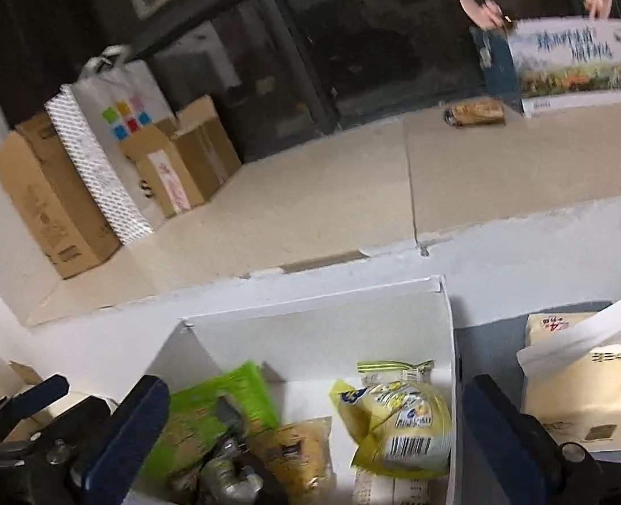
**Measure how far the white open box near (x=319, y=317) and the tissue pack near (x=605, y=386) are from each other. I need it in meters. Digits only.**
0.249

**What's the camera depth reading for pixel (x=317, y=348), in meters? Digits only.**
0.345

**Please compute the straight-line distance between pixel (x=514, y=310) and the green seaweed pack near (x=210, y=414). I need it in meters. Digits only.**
0.327

